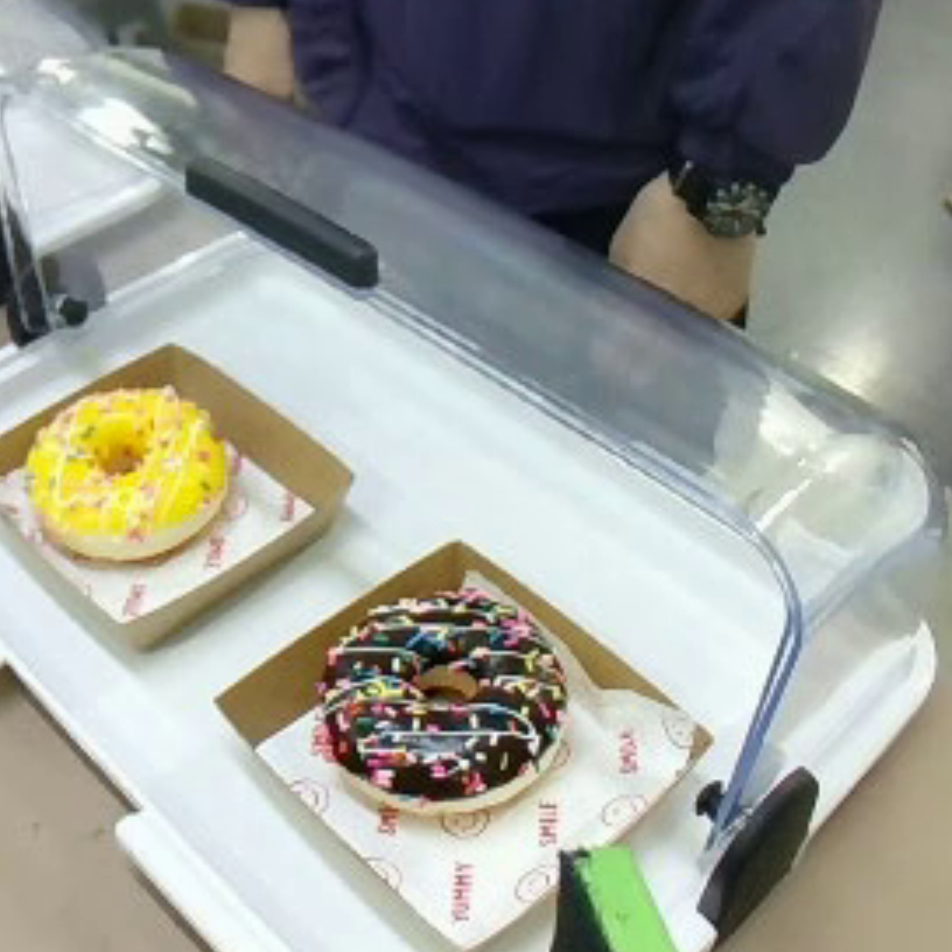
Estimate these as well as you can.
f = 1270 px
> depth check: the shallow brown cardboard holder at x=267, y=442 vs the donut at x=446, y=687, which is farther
the shallow brown cardboard holder
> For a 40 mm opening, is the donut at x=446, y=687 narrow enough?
nope
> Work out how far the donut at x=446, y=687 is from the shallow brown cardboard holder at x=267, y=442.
approximately 180 mm
